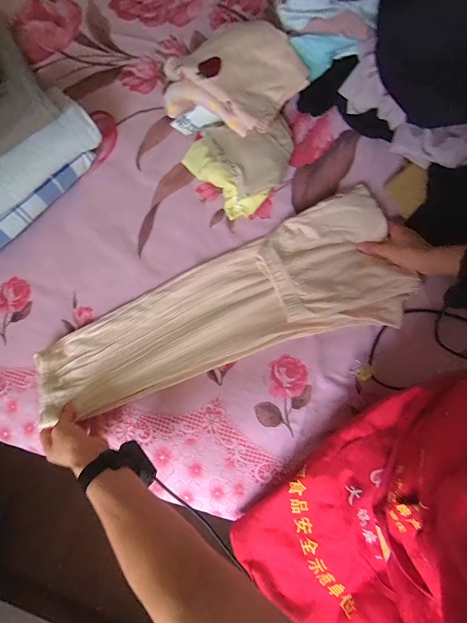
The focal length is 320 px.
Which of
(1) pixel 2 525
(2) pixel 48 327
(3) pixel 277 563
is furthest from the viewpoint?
(1) pixel 2 525

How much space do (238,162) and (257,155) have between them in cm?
3.8

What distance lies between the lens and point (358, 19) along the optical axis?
2.003 ft

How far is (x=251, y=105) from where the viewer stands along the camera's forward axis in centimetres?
60.5

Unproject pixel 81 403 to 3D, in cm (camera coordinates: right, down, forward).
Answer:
(-25.1, 15.2, 53.6)

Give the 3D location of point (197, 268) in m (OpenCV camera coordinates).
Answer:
(-0.071, -0.084, 0.629)

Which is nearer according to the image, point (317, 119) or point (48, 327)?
point (48, 327)

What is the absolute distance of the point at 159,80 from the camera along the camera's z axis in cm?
73.2

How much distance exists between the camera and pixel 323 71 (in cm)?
65.4

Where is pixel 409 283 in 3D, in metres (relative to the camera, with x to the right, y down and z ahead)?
(0.320, -0.051, 0.591)

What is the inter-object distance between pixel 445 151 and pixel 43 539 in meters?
1.502

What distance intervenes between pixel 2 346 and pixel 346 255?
0.671 metres

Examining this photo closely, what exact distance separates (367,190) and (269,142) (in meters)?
0.211

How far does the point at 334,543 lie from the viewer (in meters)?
0.478

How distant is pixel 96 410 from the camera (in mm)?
530

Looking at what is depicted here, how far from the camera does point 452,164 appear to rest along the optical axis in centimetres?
58.2

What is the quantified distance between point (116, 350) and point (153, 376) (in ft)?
0.290

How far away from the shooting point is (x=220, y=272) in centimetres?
61.6

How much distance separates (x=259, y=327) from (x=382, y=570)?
39.5 centimetres

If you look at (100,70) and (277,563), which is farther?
(100,70)

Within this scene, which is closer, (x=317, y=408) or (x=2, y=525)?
(x=317, y=408)

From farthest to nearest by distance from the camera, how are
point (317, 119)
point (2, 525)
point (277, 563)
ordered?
point (2, 525), point (317, 119), point (277, 563)

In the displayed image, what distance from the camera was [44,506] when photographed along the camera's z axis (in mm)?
1103
